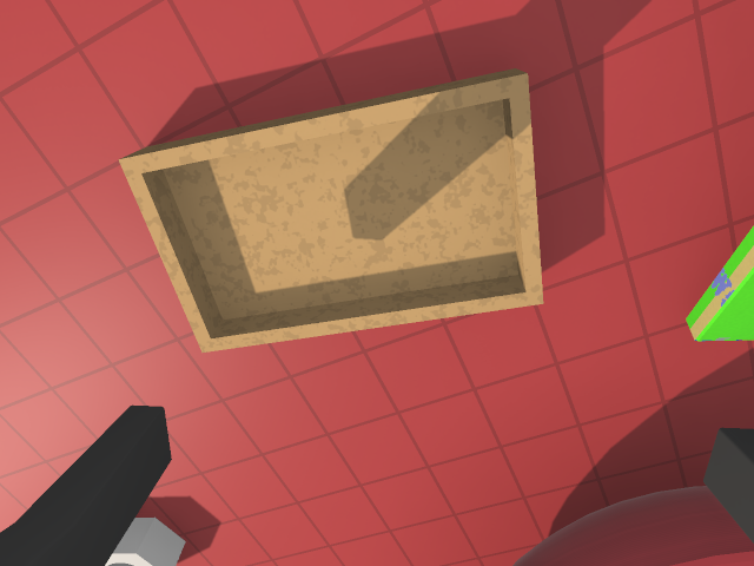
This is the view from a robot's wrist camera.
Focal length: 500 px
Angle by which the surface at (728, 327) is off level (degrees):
25°
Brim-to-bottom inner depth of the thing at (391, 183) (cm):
0.9 cm
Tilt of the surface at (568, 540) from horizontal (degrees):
57°
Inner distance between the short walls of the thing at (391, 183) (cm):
7.5 cm
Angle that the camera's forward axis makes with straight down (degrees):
27°
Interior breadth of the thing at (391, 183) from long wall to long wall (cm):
4.1 cm
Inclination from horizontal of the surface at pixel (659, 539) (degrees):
74°
